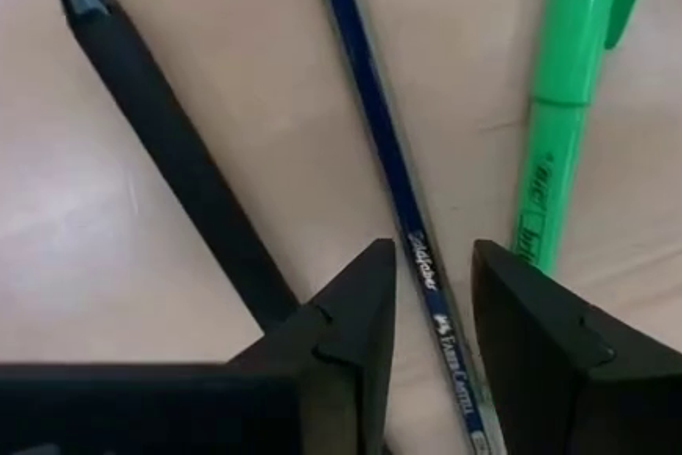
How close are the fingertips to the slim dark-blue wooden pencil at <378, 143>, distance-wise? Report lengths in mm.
I'd put it at 30 mm.
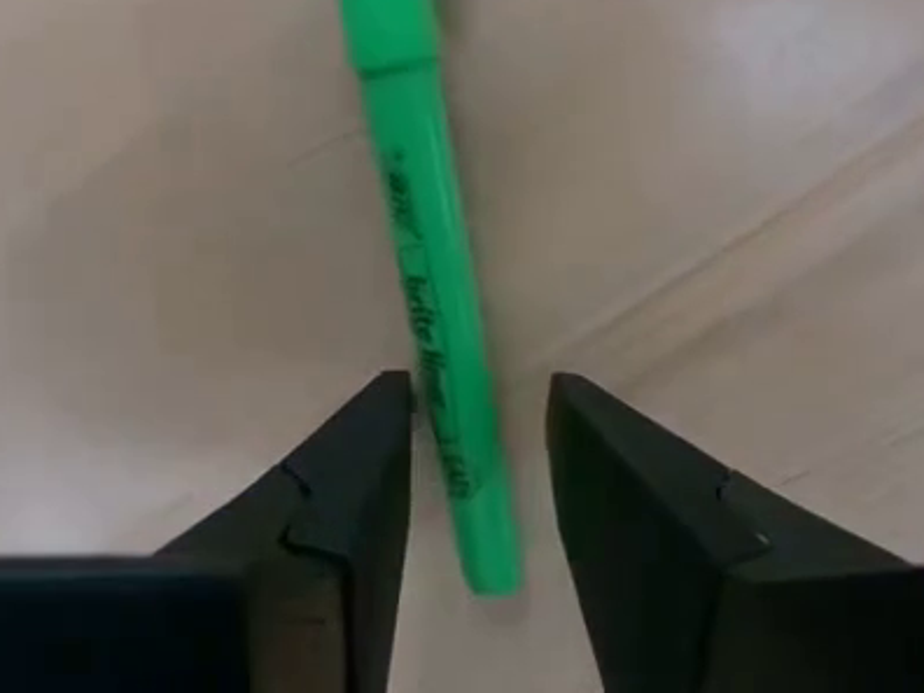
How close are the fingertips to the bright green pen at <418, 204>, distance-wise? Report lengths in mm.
I'd put it at 33 mm.
